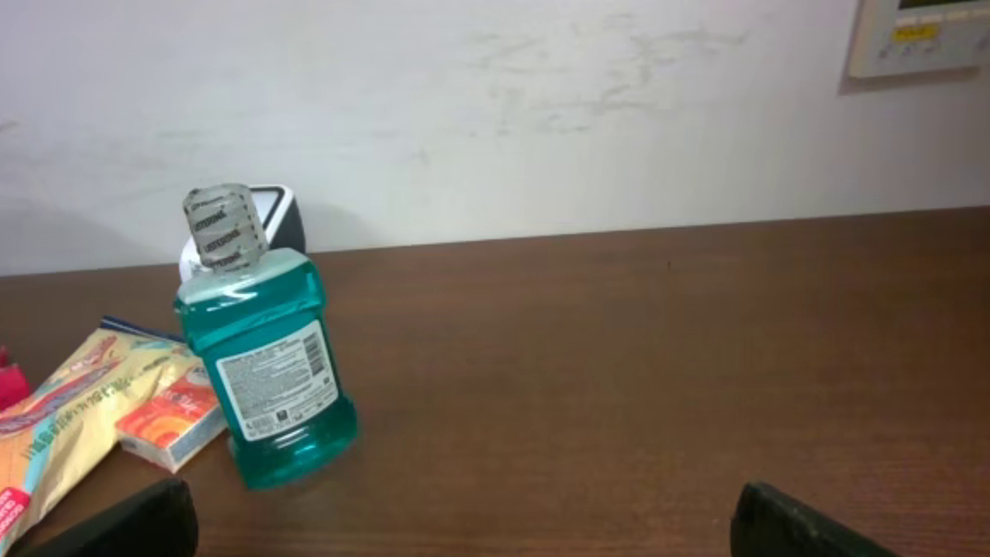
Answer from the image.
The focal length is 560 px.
Right or left: which direction should I push the bottle at column 248, row 306 to close its gap with the photo's centre line?
(A) right (B) left
Answer: A
In the camera image, with column numbers increasing rightward, does the bottle at column 248, row 306 have a larger or smaller column number than the gripper?
(A) larger (B) smaller
Answer: B
